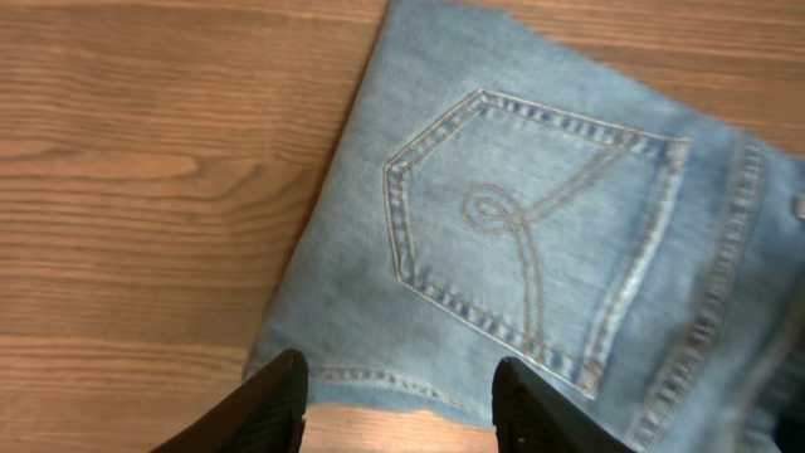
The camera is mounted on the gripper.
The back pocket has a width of 7.3in.
